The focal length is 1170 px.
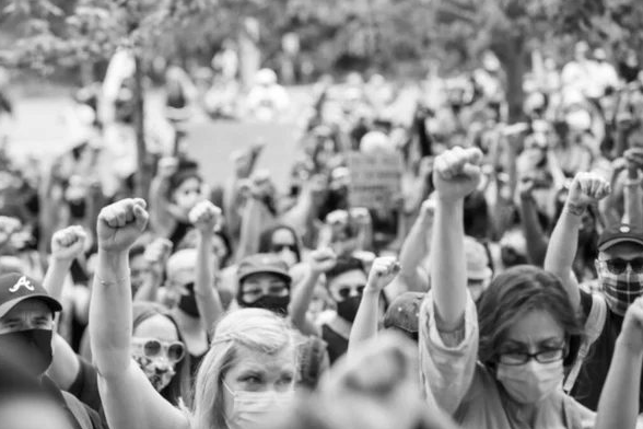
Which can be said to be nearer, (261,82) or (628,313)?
(628,313)

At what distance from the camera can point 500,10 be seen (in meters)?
12.2

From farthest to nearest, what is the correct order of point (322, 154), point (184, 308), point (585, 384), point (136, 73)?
point (322, 154), point (136, 73), point (184, 308), point (585, 384)

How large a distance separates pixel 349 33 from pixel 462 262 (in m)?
14.6

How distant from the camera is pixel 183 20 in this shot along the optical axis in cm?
969

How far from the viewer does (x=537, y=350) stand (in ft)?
10.9

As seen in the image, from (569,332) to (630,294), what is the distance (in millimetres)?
1474

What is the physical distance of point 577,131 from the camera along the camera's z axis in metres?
12.4

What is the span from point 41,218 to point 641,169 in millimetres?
8252

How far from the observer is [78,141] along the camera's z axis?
16.4 m

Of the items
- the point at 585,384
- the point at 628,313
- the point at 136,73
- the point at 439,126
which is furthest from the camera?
the point at 439,126

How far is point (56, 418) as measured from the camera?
1.64m

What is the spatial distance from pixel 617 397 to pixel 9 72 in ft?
28.4

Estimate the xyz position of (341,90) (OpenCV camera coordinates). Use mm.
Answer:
(360, -2211, 20893)

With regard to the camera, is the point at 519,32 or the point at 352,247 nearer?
the point at 352,247

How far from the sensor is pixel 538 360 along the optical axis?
332 cm

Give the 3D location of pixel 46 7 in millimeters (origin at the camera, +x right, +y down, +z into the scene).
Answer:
(-2252, -1697, 9603)

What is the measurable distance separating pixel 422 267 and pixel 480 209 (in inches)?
92.0

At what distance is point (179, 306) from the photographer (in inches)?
261

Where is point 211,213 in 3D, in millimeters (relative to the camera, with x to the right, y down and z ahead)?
(-495, -2, 5285)

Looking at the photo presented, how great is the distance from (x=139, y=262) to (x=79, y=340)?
75 centimetres

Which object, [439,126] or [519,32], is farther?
[439,126]

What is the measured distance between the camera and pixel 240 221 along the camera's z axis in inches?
409
